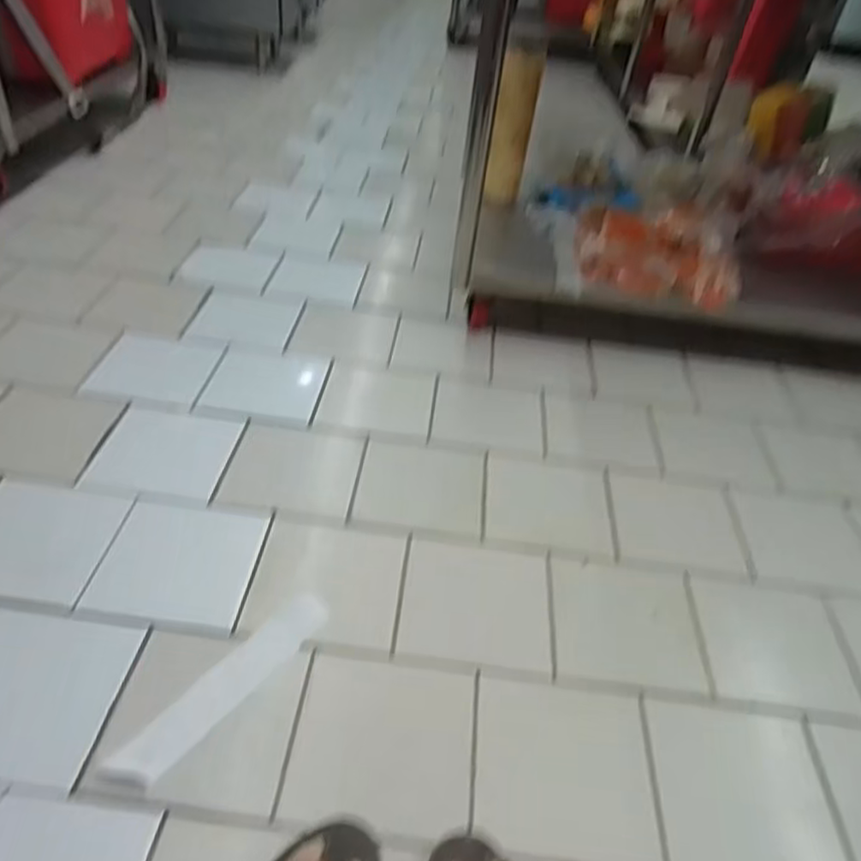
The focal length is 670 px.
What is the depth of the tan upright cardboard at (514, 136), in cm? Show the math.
Edge pixels: (527, 49), (496, 204)
Physical size ≈ 31.7 cm
Size in pixels = √((527 - 496)² + (204 - 49)²) = 158 px
Depth = focal length × physical size / size in pixels = 670 × 31.7 / 158 = 134.4 cm
